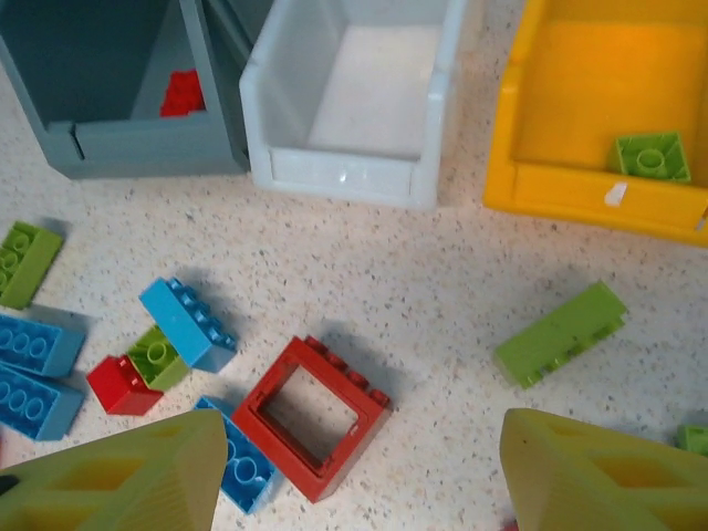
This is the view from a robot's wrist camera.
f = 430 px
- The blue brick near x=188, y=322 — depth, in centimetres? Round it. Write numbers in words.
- Twenty-six centimetres
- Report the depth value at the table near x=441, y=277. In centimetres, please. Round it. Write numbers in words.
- Twenty-seven centimetres
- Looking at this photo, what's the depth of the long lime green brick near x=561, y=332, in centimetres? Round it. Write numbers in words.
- Twenty-one centimetres
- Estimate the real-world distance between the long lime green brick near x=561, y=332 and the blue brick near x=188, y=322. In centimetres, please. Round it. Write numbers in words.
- Twenty-one centimetres
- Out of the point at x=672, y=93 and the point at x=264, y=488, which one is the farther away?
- The point at x=672, y=93
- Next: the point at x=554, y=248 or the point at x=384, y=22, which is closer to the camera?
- The point at x=554, y=248
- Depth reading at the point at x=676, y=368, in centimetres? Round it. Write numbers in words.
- Twenty-two centimetres
